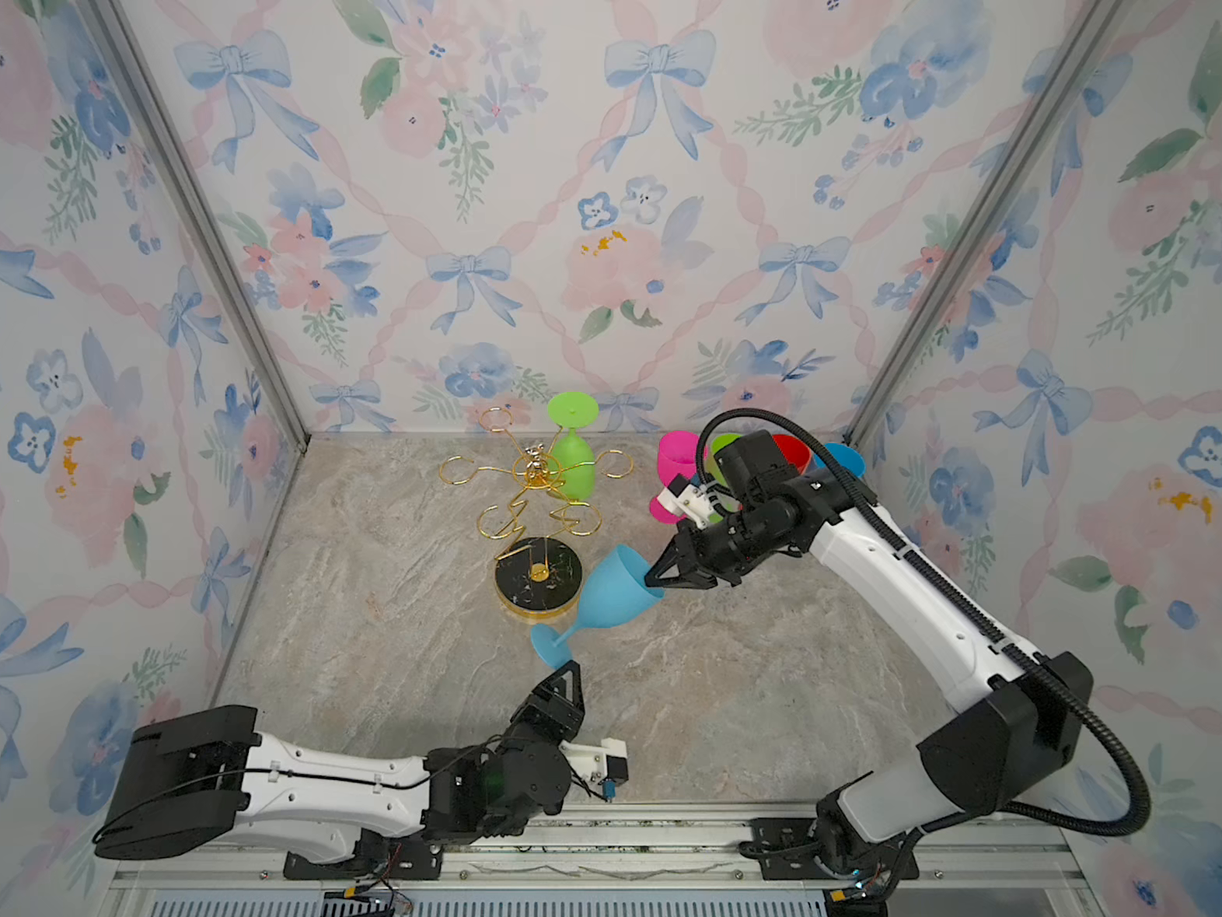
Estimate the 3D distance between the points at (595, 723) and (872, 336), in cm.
86.2
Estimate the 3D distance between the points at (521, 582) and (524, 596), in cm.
2.8
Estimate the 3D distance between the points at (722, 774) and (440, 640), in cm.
46.8
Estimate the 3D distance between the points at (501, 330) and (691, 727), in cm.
74.6
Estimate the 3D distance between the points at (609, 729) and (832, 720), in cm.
33.6
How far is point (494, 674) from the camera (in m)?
0.91
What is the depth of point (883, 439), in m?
1.19
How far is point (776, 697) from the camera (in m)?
0.89
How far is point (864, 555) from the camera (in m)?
0.51
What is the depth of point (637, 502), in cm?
112.9
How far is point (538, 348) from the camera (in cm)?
110.6
